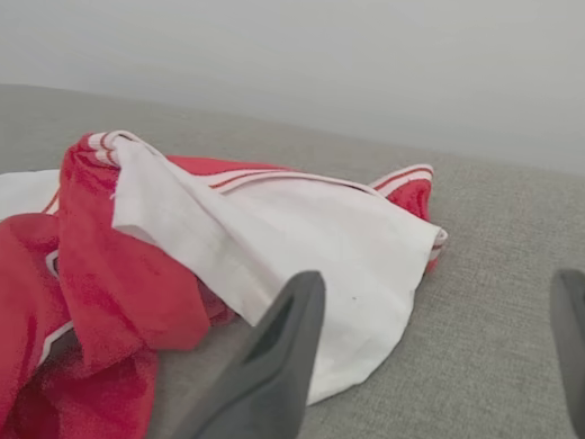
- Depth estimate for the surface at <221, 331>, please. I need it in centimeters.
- 27.8 centimeters
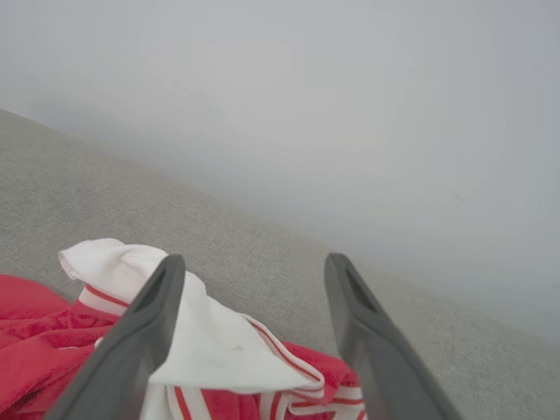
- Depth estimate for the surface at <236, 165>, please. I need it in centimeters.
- 50.3 centimeters
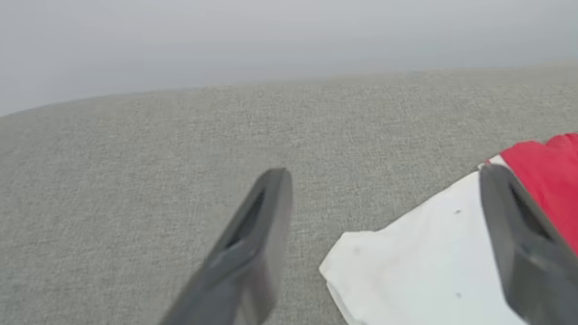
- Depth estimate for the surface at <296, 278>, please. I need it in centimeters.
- 27.2 centimeters
